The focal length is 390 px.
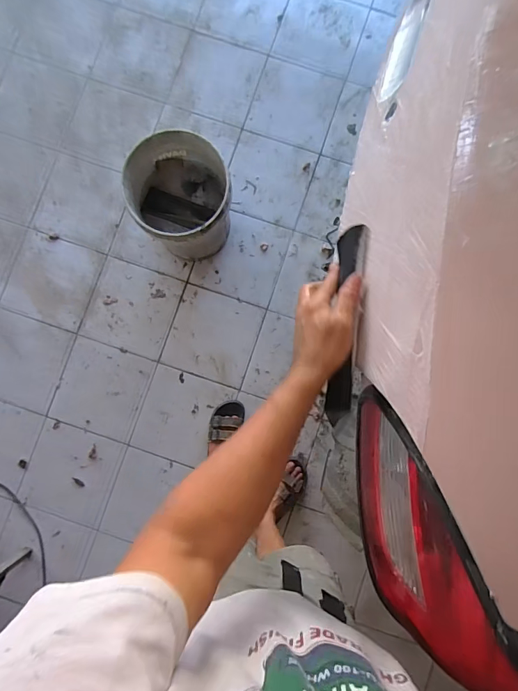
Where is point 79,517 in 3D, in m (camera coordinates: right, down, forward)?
(-0.609, 0.586, 1.333)

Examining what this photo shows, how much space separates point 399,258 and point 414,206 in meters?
0.055

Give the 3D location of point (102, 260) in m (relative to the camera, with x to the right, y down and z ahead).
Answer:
(-0.558, -0.304, 1.400)

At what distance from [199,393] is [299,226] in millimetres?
690

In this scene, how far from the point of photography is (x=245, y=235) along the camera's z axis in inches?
55.42

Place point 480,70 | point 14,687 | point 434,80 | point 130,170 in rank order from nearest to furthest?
point 14,687, point 480,70, point 434,80, point 130,170

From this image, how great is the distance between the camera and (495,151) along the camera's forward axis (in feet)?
1.113

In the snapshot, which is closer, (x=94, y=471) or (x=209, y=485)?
(x=209, y=485)

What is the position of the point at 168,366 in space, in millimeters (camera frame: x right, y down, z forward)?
(-317, 72, 1367)

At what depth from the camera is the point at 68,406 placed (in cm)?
136.0

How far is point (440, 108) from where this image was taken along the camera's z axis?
0.406 m

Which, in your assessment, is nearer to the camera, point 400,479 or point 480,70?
point 480,70

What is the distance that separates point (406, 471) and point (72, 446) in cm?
123.1

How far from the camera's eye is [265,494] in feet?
1.356

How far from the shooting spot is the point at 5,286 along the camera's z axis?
1.378 metres

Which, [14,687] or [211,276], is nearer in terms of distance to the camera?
[14,687]

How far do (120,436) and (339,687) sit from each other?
1182 millimetres

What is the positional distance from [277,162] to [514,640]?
56.04 inches

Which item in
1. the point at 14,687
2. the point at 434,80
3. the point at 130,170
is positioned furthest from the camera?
the point at 130,170

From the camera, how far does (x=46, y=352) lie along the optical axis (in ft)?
4.475

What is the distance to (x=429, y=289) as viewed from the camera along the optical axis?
1.217 feet

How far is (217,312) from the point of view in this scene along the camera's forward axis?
1.379 m

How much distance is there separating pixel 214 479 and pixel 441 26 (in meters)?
0.550
